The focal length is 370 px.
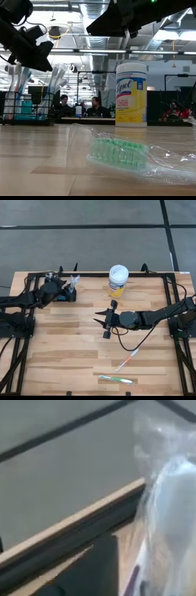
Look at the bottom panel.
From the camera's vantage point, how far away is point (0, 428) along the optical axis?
2167 mm

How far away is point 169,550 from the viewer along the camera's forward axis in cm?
14.6

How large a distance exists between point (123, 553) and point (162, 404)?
1950 mm

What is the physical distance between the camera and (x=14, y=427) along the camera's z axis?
2.160 m

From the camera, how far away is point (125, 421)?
6.734ft

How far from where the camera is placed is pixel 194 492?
0.429ft

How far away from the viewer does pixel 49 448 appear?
196.4 centimetres

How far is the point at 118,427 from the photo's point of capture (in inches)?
79.66

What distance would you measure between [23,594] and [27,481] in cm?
151.2

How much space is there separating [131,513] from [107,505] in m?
0.024

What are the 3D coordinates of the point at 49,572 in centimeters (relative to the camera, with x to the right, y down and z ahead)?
(-4.1, 6.5, 32.8)

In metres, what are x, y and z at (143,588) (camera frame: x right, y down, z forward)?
(0.020, 0.039, 0.159)

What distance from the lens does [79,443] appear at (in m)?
1.964

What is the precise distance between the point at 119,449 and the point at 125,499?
1.539m

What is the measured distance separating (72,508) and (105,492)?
0.165m

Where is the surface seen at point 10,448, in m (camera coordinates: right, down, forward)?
(-0.466, -0.266, 2.011)

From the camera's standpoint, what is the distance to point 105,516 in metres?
0.350
